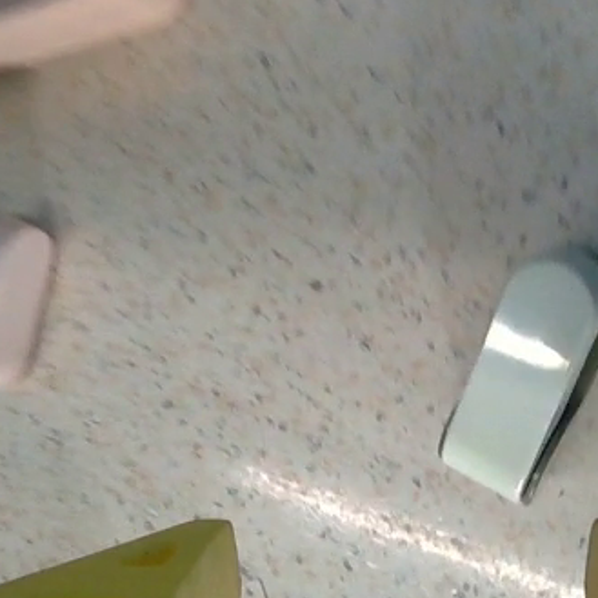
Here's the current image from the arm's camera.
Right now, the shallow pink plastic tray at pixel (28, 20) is 8.0 in from the gripper tips.
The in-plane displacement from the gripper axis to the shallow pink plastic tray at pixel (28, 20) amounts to 4.5 in to the left and 2.0 in up.
